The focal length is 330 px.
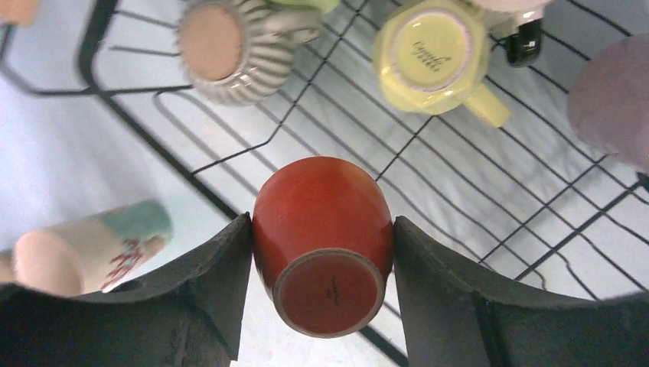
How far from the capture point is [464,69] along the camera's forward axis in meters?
0.196

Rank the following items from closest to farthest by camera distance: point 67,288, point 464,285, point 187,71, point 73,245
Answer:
point 464,285, point 187,71, point 73,245, point 67,288

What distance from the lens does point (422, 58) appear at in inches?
7.83

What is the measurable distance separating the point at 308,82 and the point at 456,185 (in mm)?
184

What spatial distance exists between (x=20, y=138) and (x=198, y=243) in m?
0.324

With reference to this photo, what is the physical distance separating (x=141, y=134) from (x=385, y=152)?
0.224 m

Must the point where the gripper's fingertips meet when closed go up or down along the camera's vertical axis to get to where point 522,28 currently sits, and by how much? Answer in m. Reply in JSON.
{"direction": "up", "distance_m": 0.119}

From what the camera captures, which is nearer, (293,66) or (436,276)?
(436,276)

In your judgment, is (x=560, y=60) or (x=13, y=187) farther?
(x=13, y=187)

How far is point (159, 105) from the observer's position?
0.410m

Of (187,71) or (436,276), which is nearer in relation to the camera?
(436,276)

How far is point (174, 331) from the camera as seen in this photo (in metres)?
0.067

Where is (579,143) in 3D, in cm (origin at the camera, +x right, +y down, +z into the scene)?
(22.6, -3.6, 29.3)

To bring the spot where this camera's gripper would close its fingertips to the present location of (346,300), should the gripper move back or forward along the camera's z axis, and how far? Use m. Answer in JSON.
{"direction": "back", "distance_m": 0.034}

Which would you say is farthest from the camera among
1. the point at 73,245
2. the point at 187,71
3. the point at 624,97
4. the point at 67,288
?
the point at 67,288

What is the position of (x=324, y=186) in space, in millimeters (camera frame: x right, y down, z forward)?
(-1, 1, 129)

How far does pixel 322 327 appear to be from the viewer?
0.389 feet

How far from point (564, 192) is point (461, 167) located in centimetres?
9.3

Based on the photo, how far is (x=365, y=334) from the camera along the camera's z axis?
23.8 cm

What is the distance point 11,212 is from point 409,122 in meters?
0.638

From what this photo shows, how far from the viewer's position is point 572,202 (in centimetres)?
30.3

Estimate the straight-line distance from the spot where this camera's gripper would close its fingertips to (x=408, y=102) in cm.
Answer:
11.2

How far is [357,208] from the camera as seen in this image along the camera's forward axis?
123 mm

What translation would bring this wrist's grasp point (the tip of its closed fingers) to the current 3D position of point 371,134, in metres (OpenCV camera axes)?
(0.048, -0.068, 0.196)

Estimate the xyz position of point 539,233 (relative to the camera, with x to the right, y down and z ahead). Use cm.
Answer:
(20.8, 4.9, 32.1)

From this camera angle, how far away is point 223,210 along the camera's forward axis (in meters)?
0.242

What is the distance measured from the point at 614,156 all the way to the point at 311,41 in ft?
0.882
